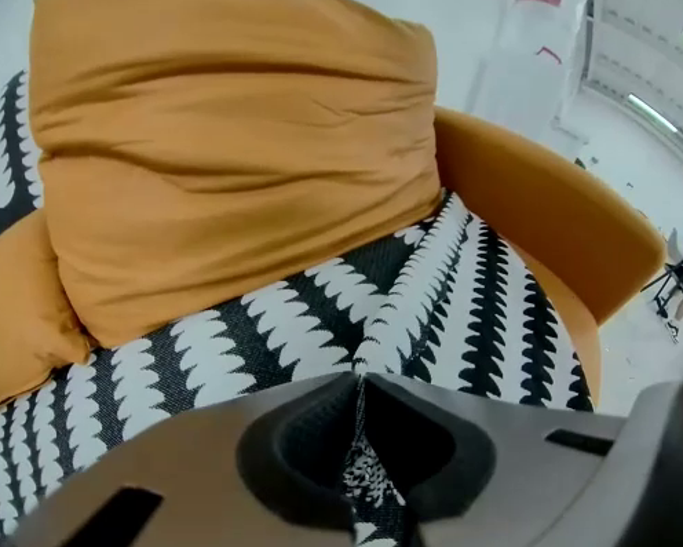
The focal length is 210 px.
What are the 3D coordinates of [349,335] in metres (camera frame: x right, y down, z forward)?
(0.006, 0.051, 0.166)

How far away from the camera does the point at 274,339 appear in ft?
0.521

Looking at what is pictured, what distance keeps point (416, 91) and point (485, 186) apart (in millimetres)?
227

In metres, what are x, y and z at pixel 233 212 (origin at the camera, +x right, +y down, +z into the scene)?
(-0.084, -0.047, 0.149)

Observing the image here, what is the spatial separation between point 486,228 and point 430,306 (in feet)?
0.689

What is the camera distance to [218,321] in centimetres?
16.4

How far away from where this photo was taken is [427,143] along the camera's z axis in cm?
26.0

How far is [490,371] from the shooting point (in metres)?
0.139

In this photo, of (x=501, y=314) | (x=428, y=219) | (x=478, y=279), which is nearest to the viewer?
(x=501, y=314)

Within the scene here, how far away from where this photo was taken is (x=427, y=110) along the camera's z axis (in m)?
0.241

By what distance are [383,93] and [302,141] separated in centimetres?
12.1

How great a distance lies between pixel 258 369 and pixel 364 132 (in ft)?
0.768

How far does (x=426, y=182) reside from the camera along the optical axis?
0.275m

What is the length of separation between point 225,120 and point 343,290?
0.171 m

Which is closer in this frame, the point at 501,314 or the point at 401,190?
the point at 501,314

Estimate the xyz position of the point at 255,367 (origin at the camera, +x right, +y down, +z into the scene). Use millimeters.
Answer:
(-64, 69, 142)

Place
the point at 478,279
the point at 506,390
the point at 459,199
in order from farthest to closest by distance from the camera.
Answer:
1. the point at 459,199
2. the point at 478,279
3. the point at 506,390

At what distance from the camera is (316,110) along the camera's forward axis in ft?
0.498

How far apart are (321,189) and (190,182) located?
0.105 m

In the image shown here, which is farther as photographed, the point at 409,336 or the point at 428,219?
the point at 428,219

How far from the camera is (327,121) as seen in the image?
6.33 inches

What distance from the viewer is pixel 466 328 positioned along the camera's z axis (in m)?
0.167
